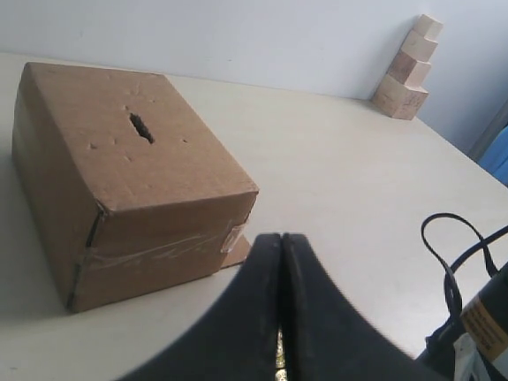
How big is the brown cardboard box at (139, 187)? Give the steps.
Physical size ≈ 21.2 cm
Edge pixels: (99, 69), (173, 285)
Size in the image = √((173 - 99)² + (285 - 69)²) = 228 px
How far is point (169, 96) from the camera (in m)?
0.43
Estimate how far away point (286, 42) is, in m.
0.82
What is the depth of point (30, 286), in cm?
32.5
